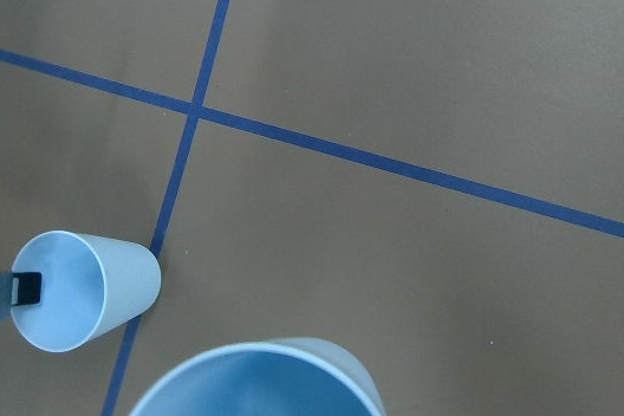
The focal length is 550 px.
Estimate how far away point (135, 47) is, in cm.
45.7
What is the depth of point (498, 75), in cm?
40.5
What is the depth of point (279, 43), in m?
0.43
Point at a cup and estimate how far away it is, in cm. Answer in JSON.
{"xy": [86, 265], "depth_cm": 41.9}
